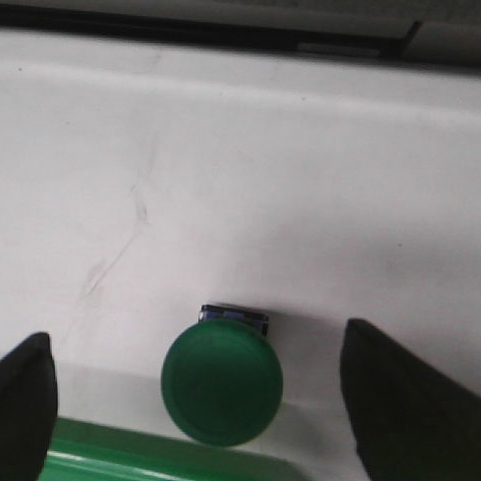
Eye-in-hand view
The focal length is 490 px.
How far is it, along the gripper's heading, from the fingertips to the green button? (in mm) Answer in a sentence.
The axial distance from the jaws to the green button is 31 mm.
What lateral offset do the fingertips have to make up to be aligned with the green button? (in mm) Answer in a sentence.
The left/right displacement of the green button relative to the tool tip is 6 mm right.
